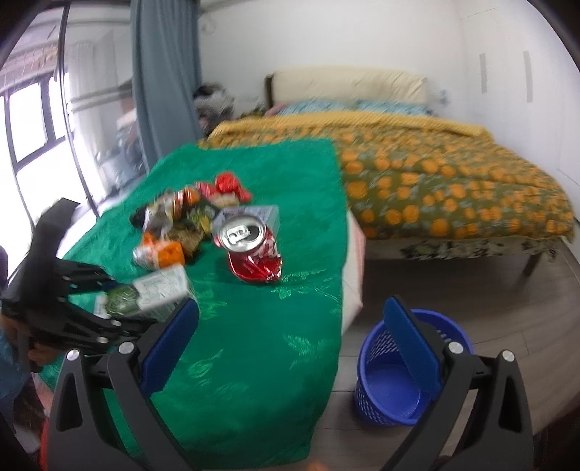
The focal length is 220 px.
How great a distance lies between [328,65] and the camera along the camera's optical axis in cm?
181.3

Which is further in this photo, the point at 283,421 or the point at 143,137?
the point at 143,137

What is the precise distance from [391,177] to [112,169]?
3157mm

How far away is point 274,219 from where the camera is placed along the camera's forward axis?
306 mm

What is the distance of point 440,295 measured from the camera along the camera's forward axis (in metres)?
0.698

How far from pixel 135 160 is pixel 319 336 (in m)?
2.801

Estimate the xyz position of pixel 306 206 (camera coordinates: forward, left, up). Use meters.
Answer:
(0.374, -0.028, 0.056)

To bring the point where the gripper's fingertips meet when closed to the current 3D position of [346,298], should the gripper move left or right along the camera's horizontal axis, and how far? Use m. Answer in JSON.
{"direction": "right", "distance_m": 0.055}

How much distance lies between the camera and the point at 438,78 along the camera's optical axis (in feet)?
5.198

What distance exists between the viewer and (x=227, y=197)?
1.302ft

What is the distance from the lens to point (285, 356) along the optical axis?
6.61 inches

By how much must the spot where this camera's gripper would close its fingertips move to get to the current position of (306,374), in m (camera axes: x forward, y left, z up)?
(0.026, -0.012, -0.072)

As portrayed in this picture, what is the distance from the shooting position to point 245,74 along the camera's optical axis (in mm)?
2012

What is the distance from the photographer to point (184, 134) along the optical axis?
173.0 cm

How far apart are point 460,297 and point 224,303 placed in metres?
0.875

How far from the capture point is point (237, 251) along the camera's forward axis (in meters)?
0.225

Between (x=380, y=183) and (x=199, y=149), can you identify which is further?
(x=199, y=149)

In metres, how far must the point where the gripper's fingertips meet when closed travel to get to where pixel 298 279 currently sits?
0.108

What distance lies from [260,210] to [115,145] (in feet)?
9.776

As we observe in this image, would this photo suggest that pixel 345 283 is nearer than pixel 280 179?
Yes

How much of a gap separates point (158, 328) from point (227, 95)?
274.0 centimetres

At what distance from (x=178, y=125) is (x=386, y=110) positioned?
189.5cm

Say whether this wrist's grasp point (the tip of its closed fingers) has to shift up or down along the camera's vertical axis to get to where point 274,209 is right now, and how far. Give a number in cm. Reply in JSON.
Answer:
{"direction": "up", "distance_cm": 8.0}

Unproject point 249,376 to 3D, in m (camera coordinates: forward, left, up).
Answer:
(0.155, 0.033, -0.112)

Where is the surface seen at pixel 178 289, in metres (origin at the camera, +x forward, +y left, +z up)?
(0.196, 0.109, -0.049)

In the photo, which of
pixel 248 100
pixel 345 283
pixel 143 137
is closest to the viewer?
pixel 345 283

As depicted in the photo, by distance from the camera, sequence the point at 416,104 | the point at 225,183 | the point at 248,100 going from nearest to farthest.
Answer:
the point at 225,183
the point at 416,104
the point at 248,100
